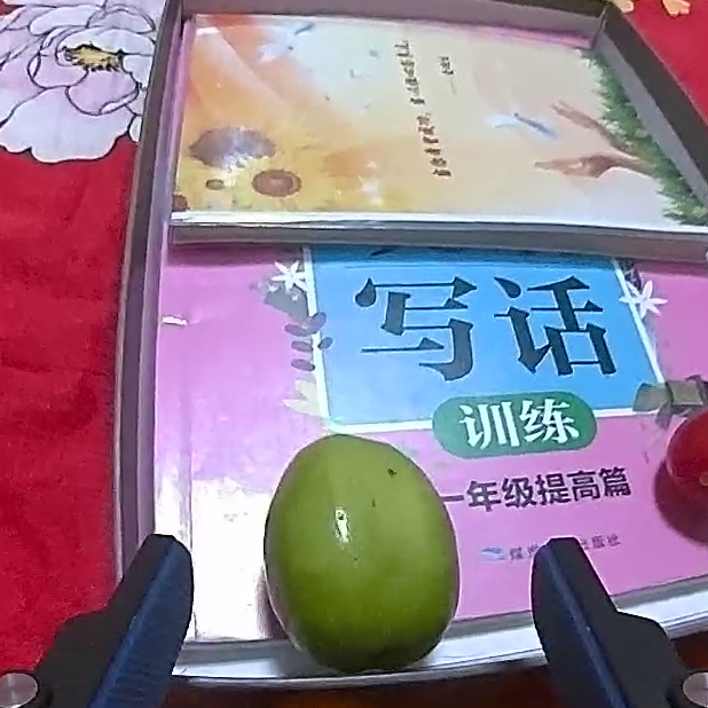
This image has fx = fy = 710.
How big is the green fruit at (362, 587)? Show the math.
Real size ~ 5.3 cm
Opposite edges: (352, 435), (368, 672)
Apparent size = sqrt((368 - 352)**2 + (672 - 435)**2) = 238 px
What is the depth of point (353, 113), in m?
0.262
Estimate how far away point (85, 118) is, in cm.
24.9
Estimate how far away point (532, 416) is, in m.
0.209
